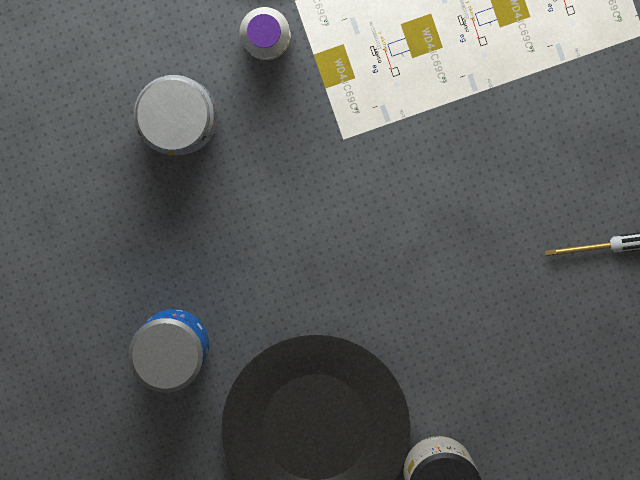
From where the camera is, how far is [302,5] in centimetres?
209.5

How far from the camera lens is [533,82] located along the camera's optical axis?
6.884ft

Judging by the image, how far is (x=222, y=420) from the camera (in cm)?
209.4

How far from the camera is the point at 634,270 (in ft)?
6.91

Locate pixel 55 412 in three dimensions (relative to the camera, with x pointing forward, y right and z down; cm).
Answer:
(211.1, -24.8, 16.2)

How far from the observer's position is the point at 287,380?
210.5 centimetres

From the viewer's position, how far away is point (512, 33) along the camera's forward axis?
2.10 meters

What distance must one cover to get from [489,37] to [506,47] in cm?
1.8

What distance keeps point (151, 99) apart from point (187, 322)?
201 mm

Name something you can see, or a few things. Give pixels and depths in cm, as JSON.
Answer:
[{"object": "jar", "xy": [175, 115], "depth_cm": 199.1}, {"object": "can", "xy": [168, 350], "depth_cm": 198.6}]

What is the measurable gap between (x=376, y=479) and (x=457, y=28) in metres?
0.43

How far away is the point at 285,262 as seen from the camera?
2105mm

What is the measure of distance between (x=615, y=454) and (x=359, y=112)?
40.1cm

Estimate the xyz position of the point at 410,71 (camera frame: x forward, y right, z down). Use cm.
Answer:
(209.8, 8.4, -15.7)

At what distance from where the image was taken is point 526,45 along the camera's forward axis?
2.10 meters
